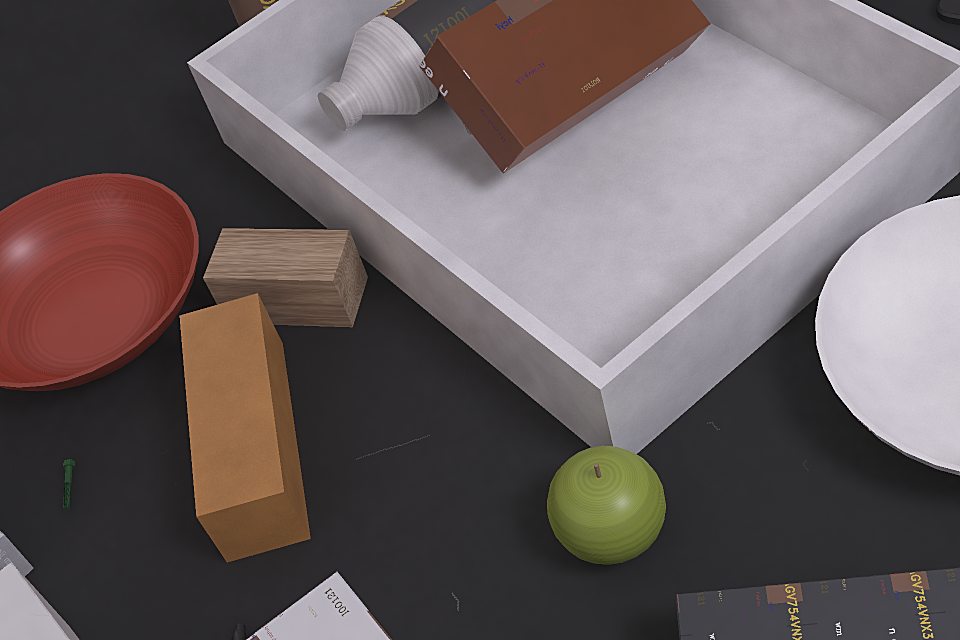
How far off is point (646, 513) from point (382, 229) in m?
0.24

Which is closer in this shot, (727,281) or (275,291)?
(727,281)

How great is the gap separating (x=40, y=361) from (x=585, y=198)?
14.10 inches

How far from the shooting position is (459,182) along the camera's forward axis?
94.6 centimetres

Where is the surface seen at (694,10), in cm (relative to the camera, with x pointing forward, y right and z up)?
(94.5, 13.9, 20.1)

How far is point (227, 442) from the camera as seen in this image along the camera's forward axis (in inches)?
31.15

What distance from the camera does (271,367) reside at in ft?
2.73

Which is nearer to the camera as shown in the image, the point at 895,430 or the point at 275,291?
the point at 895,430

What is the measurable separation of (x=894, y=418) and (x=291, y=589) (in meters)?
0.33

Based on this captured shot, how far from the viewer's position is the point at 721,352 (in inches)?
31.32

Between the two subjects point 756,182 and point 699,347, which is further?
point 756,182

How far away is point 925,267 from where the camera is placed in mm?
813

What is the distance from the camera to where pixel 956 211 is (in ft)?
2.65

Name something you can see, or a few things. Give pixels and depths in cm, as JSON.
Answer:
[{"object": "bolt", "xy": [68, 479], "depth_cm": 85.4}, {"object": "box", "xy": [551, 64], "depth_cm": 89.5}]

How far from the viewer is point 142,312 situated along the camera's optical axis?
92.8cm

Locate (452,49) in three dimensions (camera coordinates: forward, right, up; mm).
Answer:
(875, -17, 162)

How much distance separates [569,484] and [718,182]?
0.861ft

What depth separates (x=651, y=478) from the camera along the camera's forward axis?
73.0 cm
